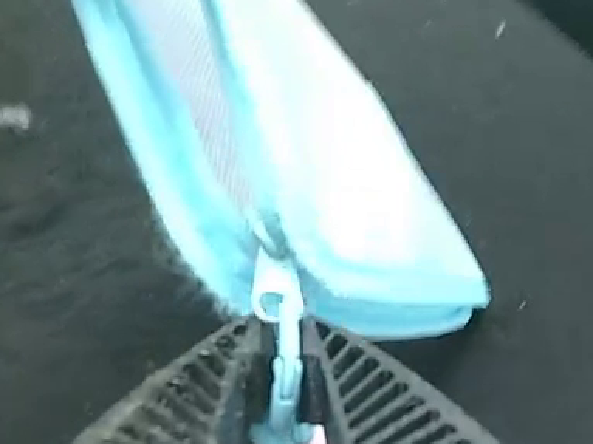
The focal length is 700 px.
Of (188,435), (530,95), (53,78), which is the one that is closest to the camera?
(188,435)

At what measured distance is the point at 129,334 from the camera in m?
0.25

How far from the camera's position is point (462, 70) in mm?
418

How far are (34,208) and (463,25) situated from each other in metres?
0.30

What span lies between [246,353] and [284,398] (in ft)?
0.04

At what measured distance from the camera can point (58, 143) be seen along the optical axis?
294 mm

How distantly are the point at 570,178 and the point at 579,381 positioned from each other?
0.13 metres

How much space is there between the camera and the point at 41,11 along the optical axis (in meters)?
0.34

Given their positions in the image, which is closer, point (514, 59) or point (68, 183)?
point (68, 183)

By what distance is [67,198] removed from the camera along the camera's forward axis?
10.93 inches

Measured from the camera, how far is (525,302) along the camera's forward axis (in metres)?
0.31

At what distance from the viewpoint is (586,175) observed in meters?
0.39

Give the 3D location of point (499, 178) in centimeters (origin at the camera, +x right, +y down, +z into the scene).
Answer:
(10.6, -2.3, 36.2)

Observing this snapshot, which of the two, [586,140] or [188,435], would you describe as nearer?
[188,435]

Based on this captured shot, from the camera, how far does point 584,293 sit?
32.7cm

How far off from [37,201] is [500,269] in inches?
7.90

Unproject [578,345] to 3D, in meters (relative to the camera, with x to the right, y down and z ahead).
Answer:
(0.124, 0.055, 0.305)

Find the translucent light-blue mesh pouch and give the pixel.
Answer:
(308, 186)
